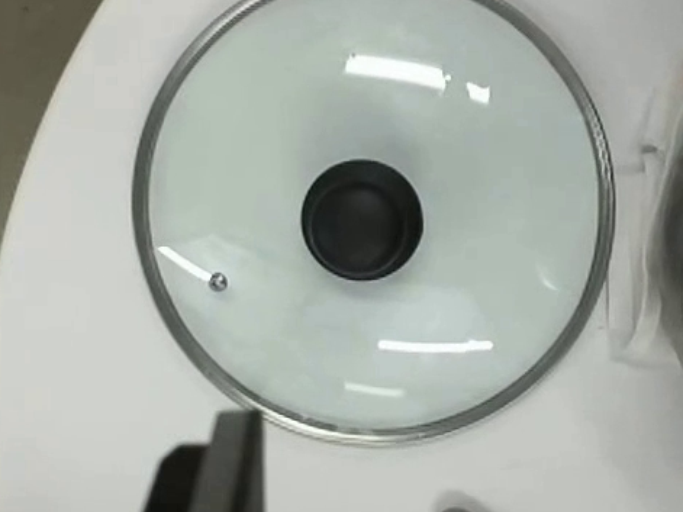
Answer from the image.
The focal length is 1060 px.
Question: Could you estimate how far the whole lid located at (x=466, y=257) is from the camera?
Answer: Approx. 553 mm

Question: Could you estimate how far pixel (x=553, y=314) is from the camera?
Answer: Approx. 551 mm

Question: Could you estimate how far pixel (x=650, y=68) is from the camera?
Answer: Approx. 526 mm

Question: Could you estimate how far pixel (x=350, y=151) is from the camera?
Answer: Approx. 552 mm

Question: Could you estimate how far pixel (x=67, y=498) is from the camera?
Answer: Approx. 617 mm

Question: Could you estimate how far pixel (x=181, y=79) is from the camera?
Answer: Approx. 559 mm

